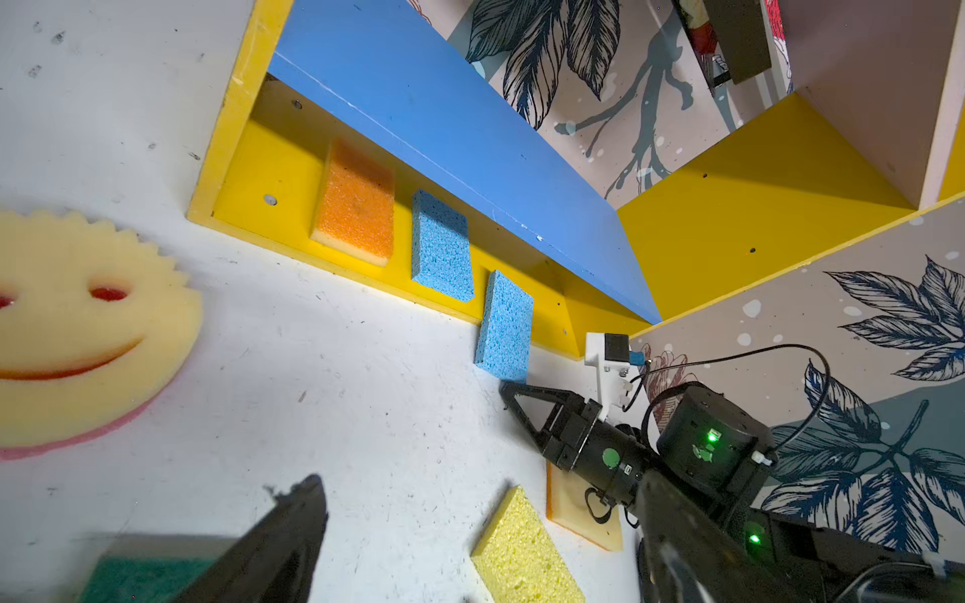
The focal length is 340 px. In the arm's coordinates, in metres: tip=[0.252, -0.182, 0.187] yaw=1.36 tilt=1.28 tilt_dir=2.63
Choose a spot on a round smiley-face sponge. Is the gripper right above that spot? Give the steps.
Round smiley-face sponge: at (78, 334)
Where the gripper would land: (258, 547)
Gap right in the image ≈ -0.111 m
Gap up in the image ≈ 0.065 m
Image right, in the arm's axes = (cos(yaw), sin(yaw)) = (cos(1.36), sin(1.36)) = (0.209, 0.978)
Image up, in the arm's axes = (-sin(yaw), cos(yaw)) = (-0.978, 0.209)
Move = gap right × image right + gap up × image up = -0.111 × (0.209, 0.978) + 0.065 × (-0.978, 0.209) = (-0.087, -0.095) m
Target = tip + move = (0.252, -0.182) + (-0.087, -0.095) = (0.165, -0.277) m
Length of the move = √((-0.087)² + (-0.095)²) = 0.129 m
Lined up (within 0.02 m)? 0.129 ≥ 0.02, so no
